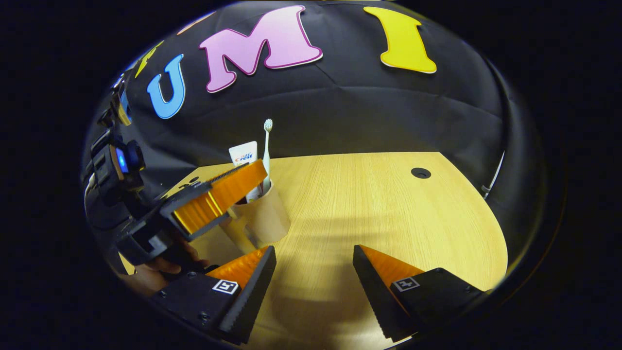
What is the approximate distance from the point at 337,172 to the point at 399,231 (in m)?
0.225

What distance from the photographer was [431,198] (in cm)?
23.6

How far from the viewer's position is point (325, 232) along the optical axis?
234 mm

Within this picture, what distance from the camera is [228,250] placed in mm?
226

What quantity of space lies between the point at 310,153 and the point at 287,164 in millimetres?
85

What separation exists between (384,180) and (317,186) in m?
0.152

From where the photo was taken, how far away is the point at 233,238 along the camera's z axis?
163 mm

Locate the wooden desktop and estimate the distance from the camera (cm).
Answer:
[388, 209], 24.4 cm

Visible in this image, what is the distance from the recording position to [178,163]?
2.142 ft

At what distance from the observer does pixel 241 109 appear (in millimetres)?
409

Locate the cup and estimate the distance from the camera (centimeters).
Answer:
(266, 216), 19.9 centimeters

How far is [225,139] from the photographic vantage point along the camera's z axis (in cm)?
51.5

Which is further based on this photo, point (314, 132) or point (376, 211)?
point (314, 132)

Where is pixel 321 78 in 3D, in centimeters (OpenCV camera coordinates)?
(2.7, -28.8, 31.7)

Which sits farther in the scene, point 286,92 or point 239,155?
point 286,92

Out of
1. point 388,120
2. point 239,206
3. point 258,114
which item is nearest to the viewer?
point 239,206

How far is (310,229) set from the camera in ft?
0.800

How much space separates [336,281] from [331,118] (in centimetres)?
41.7

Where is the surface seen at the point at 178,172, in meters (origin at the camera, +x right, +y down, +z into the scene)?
(-0.791, -0.046, 0.681)
